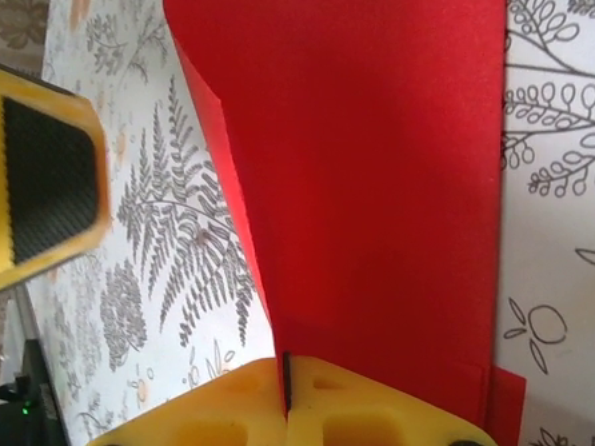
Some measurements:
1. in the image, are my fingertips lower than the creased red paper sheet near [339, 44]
Yes.
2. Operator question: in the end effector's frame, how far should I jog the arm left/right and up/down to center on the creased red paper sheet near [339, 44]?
It's 12 mm right and 51 mm up.
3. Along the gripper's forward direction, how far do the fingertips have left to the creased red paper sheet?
Approx. 48 mm.
